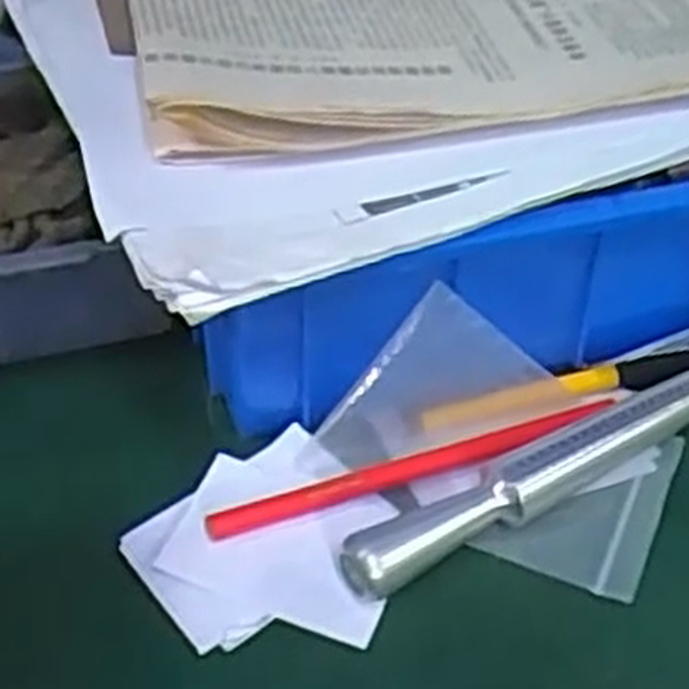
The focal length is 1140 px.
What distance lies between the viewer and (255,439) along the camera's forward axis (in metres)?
0.412

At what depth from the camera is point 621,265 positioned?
0.409 meters

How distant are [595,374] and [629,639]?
4.21 inches

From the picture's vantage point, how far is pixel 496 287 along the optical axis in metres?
0.399

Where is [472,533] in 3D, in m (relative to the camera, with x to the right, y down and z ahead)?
(0.043, 0.063, 0.378)

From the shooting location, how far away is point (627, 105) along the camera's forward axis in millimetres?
401

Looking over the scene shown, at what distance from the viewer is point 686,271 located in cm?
42.1

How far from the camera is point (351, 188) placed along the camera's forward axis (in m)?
0.383

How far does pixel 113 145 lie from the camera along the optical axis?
41.9 centimetres

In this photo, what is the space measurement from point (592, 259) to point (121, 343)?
187mm

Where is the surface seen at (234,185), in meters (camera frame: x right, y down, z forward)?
(-0.038, -0.054, 0.390)

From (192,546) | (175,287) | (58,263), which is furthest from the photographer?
(58,263)

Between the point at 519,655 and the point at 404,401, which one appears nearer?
the point at 519,655

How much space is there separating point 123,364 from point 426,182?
151 millimetres

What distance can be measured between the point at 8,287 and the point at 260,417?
10.3 cm

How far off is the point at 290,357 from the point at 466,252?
86 millimetres

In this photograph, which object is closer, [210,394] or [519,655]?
[519,655]

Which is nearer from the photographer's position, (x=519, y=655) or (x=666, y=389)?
(x=519, y=655)

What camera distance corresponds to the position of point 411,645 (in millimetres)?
362

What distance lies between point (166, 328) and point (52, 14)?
0.148 metres

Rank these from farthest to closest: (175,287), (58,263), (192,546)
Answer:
1. (58,263)
2. (192,546)
3. (175,287)

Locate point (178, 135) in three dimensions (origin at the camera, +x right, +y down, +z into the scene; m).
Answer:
(-0.056, -0.071, 0.388)

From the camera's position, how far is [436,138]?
396 millimetres
